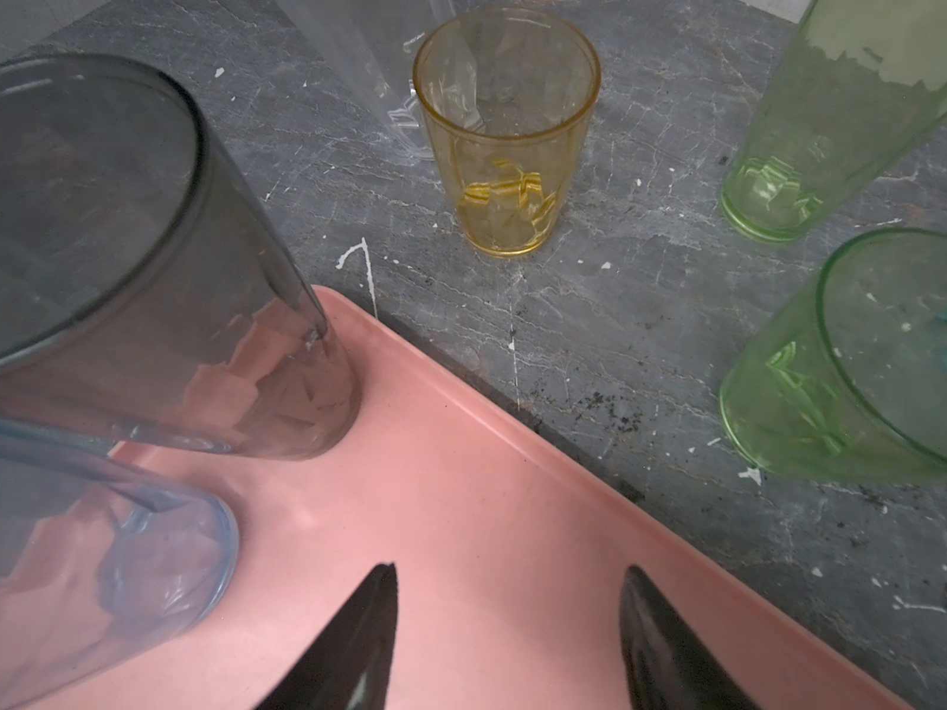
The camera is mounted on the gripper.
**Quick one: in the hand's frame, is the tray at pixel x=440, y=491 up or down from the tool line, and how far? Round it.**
Go 6 cm down.

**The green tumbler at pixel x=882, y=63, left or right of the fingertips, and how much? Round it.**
It's 15 cm to the right.

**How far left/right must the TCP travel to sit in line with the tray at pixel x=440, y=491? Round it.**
About 3 cm to the left.

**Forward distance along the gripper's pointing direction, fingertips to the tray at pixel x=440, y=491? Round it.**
8 cm.

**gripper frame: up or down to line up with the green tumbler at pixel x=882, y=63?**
Move up.

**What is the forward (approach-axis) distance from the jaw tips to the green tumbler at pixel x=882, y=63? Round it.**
It's 12 cm.

